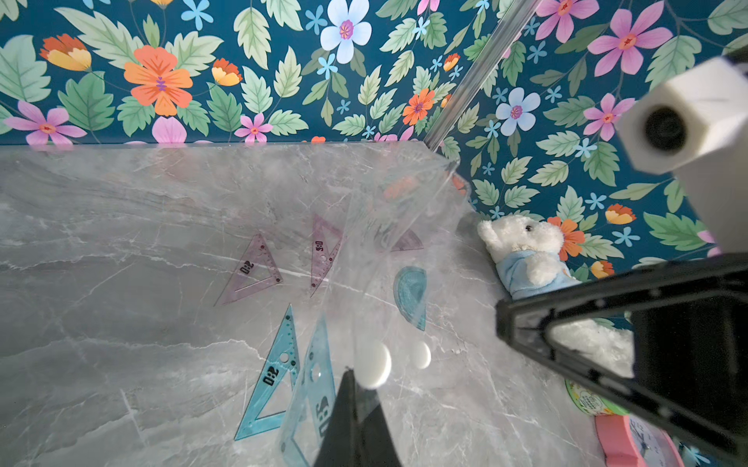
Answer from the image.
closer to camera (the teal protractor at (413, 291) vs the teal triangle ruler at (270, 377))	the teal triangle ruler
